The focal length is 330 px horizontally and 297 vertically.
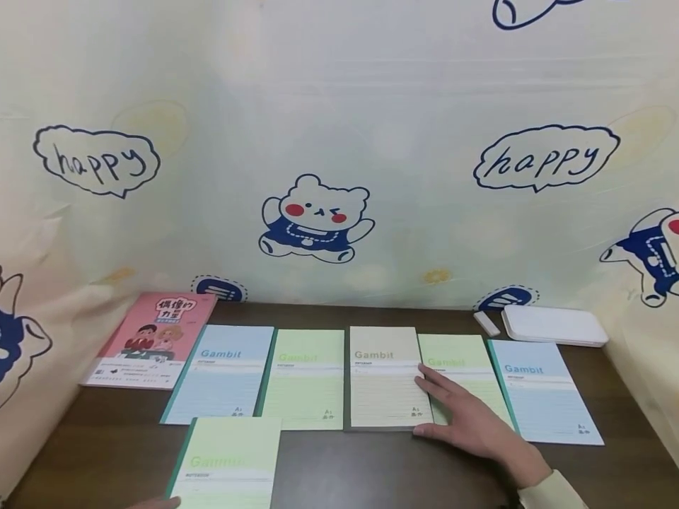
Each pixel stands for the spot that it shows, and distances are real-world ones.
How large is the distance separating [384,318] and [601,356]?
1.539 feet

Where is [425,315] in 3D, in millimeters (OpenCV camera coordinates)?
(196, 154, 749)

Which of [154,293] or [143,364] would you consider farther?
[154,293]

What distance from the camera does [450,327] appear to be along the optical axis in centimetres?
71.9

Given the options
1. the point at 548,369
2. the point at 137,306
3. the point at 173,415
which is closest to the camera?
the point at 173,415

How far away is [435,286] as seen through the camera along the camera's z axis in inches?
26.84

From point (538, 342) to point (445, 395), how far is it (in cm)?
29.3

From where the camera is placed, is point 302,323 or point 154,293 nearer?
point 302,323

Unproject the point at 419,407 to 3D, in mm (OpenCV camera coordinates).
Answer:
(137, 290, 561)

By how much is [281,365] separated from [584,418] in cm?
55.8

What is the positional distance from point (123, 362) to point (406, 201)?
24.34 inches

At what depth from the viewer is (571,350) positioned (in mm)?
692

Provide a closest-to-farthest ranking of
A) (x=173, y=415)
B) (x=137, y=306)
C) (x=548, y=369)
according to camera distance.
(x=173, y=415), (x=548, y=369), (x=137, y=306)

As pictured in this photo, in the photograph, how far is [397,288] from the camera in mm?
686

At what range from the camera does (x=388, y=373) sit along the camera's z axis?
60.5 centimetres

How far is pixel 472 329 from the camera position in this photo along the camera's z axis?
0.714m

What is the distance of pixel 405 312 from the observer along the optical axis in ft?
2.472

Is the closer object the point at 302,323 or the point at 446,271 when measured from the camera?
the point at 446,271

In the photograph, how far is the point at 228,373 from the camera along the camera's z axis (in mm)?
633

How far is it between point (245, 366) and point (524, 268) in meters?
0.584

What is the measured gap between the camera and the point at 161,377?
628 millimetres

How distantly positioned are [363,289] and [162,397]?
0.418 m

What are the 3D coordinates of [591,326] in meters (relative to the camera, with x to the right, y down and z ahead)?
(0.545, 0.173, 0.687)
